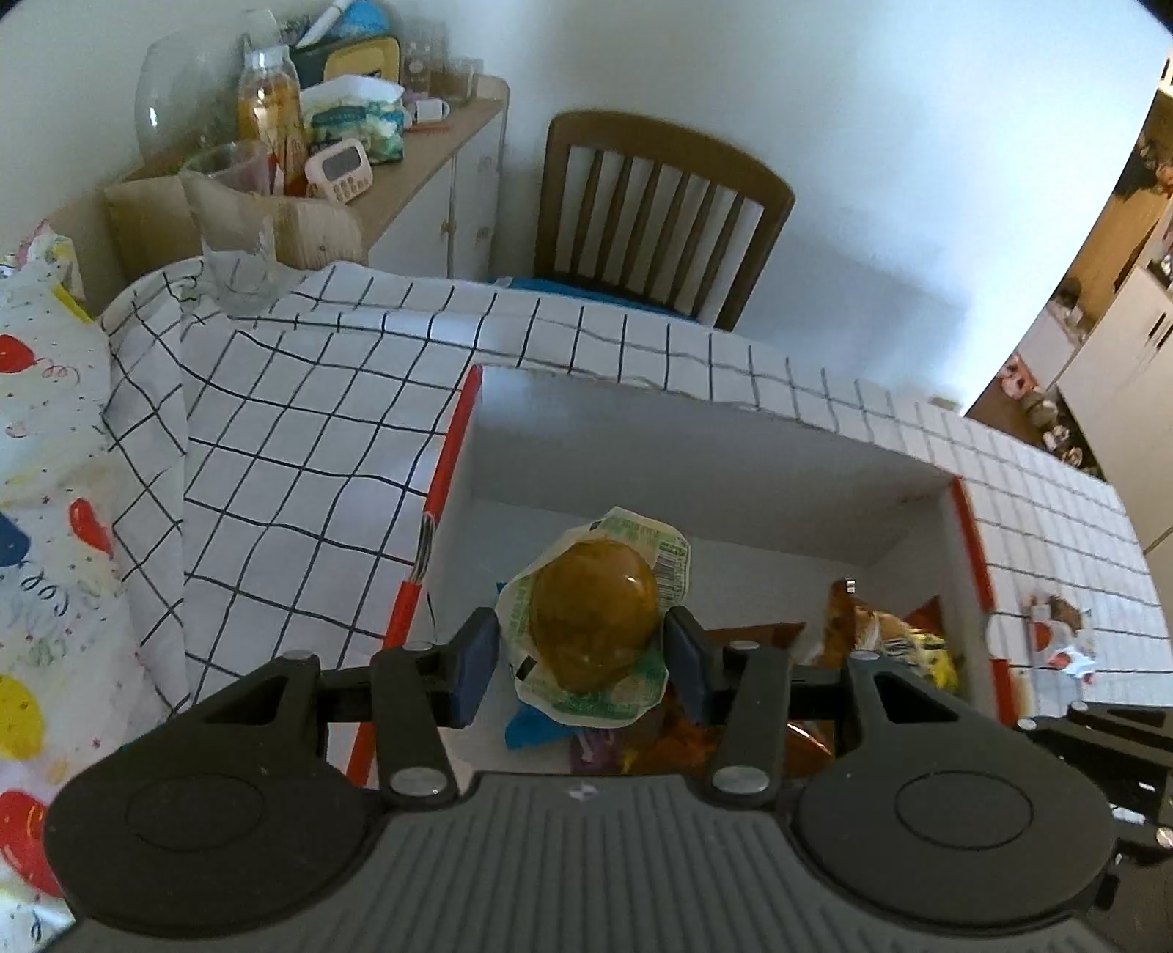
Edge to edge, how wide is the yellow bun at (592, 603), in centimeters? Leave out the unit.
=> 3.5
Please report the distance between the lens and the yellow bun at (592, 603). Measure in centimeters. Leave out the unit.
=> 13.3
